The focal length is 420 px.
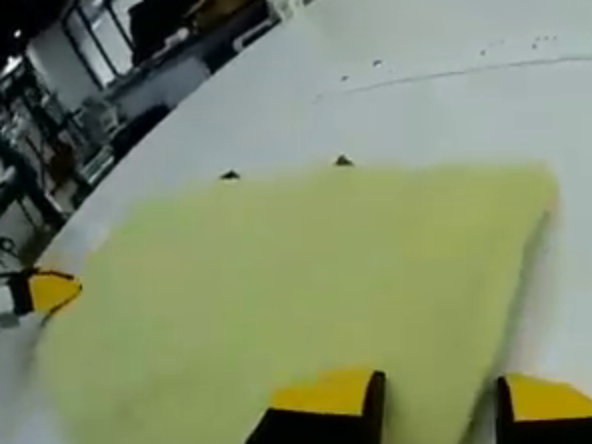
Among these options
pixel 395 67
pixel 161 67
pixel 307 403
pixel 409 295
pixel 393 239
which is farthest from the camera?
pixel 161 67

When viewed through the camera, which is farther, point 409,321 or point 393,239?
point 393,239

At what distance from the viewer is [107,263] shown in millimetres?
358

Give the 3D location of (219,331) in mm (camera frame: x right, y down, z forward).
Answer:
(-39, 52, 200)

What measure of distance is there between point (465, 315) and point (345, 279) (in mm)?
58

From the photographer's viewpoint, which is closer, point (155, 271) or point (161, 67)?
point (155, 271)

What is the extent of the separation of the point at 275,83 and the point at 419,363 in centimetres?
45.4

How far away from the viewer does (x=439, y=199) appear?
188 millimetres

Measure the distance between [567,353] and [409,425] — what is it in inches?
2.19

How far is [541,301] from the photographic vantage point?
0.422 feet

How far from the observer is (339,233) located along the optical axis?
0.676 feet

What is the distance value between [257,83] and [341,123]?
0.286 meters

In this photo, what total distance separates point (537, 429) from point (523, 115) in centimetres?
18.9

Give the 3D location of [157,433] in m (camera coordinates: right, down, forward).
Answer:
(-0.072, 0.098, 0.177)

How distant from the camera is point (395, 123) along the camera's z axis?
0.911 ft

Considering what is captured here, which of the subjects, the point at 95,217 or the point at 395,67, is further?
the point at 95,217

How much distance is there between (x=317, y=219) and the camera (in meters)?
0.227

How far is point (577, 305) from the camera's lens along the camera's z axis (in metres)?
0.119

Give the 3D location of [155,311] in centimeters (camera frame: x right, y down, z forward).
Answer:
(-9.1, 5.5, 25.2)

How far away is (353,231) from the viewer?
7.93 inches

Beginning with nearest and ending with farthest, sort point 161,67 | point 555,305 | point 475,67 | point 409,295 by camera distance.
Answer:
point 555,305 < point 409,295 < point 475,67 < point 161,67

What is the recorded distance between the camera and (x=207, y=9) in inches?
82.69

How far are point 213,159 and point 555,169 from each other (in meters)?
0.330
